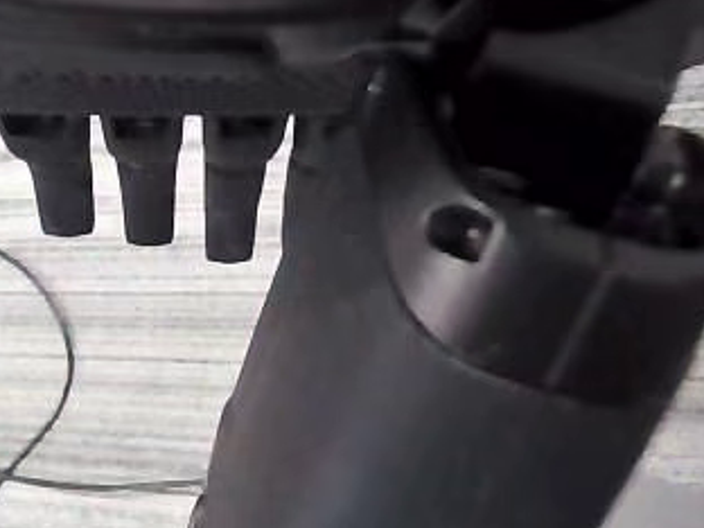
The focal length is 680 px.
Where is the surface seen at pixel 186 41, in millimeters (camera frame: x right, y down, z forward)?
(-15, -21, 61)

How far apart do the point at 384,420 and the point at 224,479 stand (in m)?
0.046

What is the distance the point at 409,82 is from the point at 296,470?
45mm

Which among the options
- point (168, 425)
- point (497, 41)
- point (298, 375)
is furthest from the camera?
point (168, 425)

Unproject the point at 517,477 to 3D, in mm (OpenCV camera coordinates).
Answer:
(14, 19, 66)

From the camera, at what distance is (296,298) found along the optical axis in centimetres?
8.7

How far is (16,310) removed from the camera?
2.180ft

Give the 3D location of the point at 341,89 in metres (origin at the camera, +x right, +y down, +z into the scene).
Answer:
(-0.001, -0.018, 0.072)

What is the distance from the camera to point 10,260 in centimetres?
67.3

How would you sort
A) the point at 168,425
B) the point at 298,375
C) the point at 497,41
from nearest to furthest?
1. the point at 497,41
2. the point at 298,375
3. the point at 168,425

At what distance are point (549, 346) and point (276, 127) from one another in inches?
2.32

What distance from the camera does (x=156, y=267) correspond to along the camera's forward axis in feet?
2.158

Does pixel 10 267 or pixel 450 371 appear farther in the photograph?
pixel 10 267

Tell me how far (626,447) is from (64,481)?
0.680 m

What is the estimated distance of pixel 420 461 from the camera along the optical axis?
0.067 m

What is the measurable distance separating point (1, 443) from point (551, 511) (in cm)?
71.0

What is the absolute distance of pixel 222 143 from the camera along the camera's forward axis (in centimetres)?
11.7

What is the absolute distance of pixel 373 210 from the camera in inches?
2.74

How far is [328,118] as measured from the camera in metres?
0.080

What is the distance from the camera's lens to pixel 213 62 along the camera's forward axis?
66 mm

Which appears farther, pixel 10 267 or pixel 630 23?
pixel 10 267

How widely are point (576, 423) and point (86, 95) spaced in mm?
63

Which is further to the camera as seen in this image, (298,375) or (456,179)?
(298,375)
